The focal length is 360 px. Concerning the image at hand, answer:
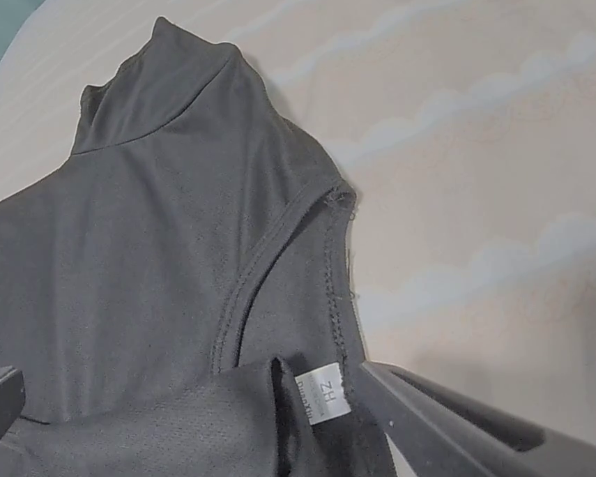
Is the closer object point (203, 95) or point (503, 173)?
point (503, 173)

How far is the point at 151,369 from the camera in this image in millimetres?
163

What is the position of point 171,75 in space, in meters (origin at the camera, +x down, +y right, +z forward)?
(-0.131, -0.096, 0.258)

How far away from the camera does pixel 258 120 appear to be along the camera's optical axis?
0.187m

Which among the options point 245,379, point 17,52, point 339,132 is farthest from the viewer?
point 17,52

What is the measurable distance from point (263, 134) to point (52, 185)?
0.226 metres

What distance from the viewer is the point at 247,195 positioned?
0.589 feet

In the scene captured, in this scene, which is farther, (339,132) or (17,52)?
(17,52)

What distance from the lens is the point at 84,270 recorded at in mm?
213

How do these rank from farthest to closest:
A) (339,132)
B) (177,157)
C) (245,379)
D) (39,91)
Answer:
(39,91), (177,157), (339,132), (245,379)

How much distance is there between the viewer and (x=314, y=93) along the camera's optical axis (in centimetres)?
20.4

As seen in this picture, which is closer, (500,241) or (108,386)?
(500,241)

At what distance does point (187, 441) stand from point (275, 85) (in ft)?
0.660

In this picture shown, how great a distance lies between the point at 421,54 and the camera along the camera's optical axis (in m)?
0.185

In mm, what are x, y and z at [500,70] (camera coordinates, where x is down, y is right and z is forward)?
(-76, 103, 164)

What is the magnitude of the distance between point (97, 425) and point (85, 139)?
24.5cm

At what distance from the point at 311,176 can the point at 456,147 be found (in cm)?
6.7

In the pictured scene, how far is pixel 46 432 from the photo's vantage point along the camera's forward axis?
0.158 m

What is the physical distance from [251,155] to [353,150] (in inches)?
2.03

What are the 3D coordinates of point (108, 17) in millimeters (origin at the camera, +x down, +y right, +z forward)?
(-353, -283, 452)

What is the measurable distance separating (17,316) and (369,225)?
0.262 m

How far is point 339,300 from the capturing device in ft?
0.495

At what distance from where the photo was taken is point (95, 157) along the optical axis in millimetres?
265
